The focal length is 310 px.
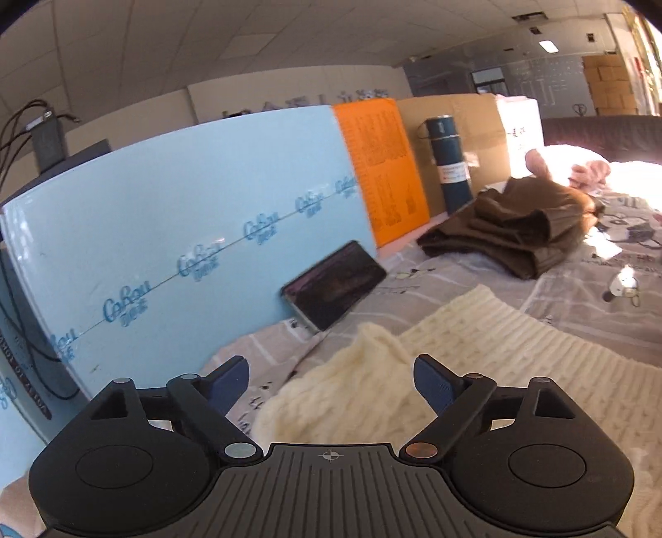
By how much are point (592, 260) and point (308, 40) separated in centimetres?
424.8

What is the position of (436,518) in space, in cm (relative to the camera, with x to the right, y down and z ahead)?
(1.8, 4.1, 4.1)

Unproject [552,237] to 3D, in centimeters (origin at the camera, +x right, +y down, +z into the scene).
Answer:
(26.9, -5.9, 30.5)

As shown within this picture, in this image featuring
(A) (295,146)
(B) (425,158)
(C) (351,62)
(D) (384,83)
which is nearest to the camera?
(A) (295,146)

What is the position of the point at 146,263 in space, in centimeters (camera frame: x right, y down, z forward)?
(-17.6, -2.1, 25.5)

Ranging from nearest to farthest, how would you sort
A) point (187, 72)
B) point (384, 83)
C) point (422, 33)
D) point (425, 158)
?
point (425, 158) < point (187, 72) < point (422, 33) < point (384, 83)

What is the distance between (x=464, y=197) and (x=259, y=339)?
0.523 meters

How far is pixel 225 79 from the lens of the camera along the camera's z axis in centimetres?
339.6

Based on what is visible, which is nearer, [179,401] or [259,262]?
[179,401]

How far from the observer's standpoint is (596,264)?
0.272m

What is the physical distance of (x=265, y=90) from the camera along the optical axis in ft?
12.326

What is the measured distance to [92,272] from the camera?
215 mm

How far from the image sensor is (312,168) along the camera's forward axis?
41.5cm

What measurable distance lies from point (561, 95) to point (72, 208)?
6.558 meters

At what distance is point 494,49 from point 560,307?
6331 mm

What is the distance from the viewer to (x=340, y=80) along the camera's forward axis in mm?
4421

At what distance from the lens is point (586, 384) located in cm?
15.0

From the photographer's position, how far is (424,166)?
0.627 metres

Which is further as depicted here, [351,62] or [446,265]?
[351,62]

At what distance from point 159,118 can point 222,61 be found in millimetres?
1063

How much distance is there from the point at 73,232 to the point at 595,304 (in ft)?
1.614

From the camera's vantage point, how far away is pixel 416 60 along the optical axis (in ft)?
15.754

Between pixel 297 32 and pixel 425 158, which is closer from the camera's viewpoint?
pixel 425 158
